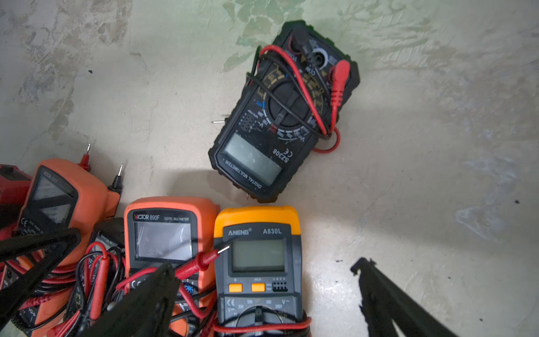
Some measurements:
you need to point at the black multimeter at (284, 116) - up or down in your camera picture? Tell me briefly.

Up in the wrist-cam view.

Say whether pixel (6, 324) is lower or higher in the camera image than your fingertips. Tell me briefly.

In the camera image, pixel (6, 324) appears lower than the fingertips.

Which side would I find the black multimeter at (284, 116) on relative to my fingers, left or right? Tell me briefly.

Right, judging by the image.

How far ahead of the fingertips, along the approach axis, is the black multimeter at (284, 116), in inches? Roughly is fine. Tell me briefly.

3 inches in the pointing direction.

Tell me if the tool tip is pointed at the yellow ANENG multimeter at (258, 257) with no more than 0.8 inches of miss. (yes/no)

no

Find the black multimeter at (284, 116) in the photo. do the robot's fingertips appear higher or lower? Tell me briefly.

The robot's fingertips are lower in the photo.

